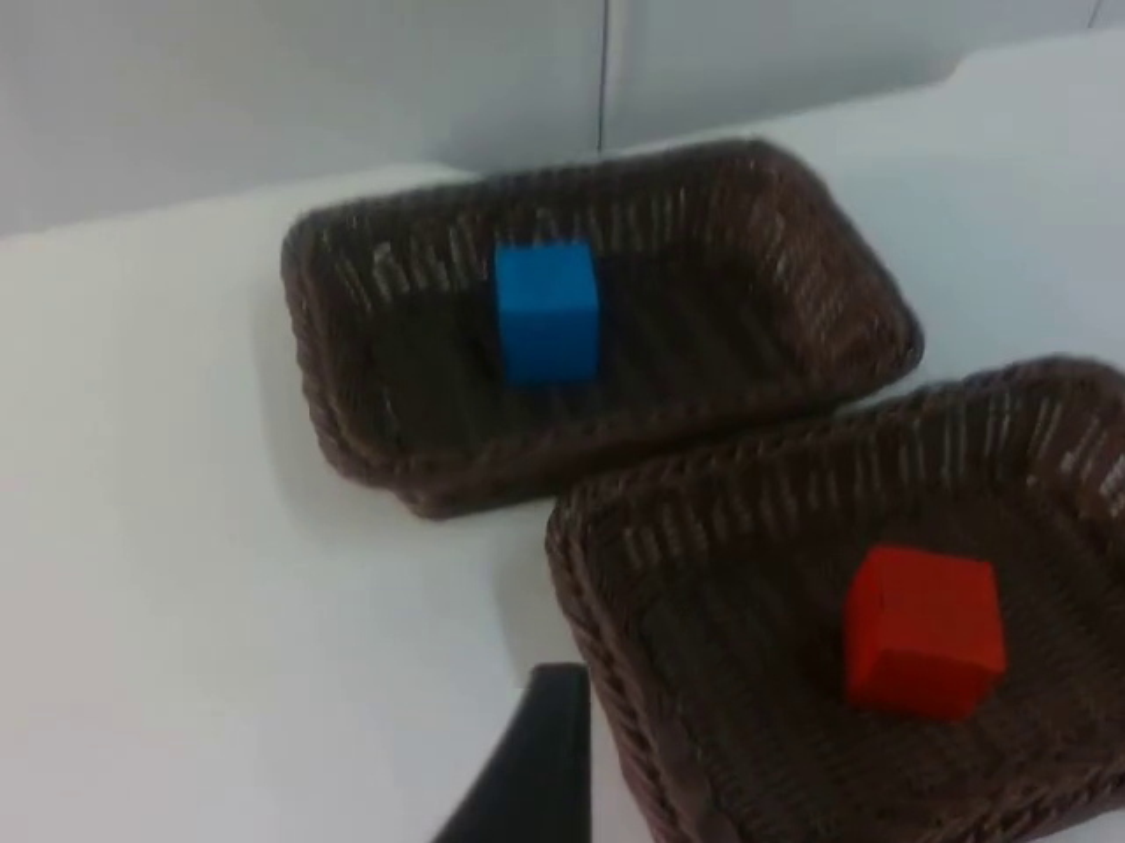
i need the depth for the red cube at x=923, y=631
Give it in centimetres. Reply in plain English. -> Along the camera's viewing axis, the red cube at x=923, y=631 is 42 centimetres out.
Work out how long the blue cube at x=545, y=281 is. Give it in centimetres. Reply in plain English. -> The object referred to as the blue cube at x=545, y=281 is roughly 7 centimetres long.
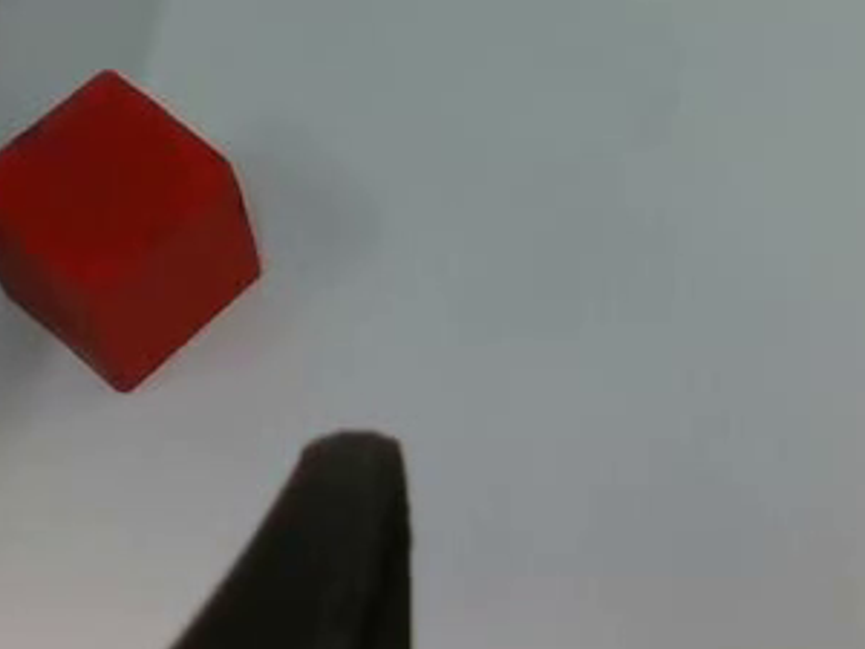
i need the depth for the red cube
Give it in centimetres. Reply in plain English. -> Along the camera's viewing axis, the red cube is 41 centimetres out.
